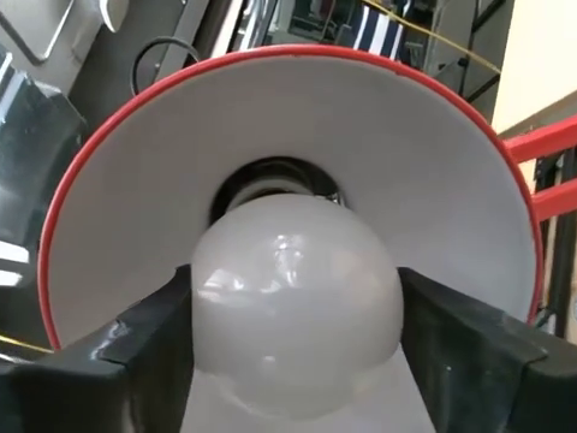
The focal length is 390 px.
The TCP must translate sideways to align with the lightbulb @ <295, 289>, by 0.004 metres left.
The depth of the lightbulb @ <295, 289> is 0.085 metres.
